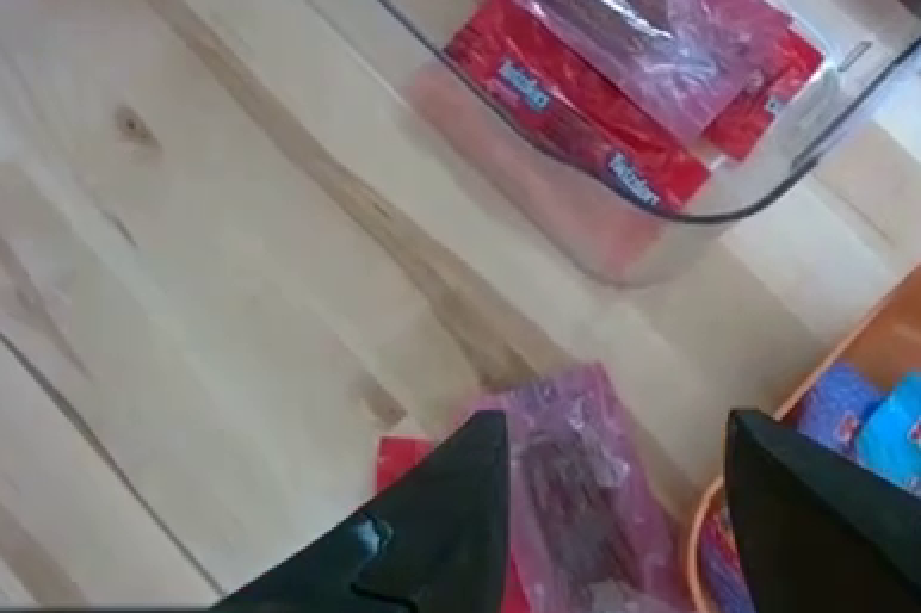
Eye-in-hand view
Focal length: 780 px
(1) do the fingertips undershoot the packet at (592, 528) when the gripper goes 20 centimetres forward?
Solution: No
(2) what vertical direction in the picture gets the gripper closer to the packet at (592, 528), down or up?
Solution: Down
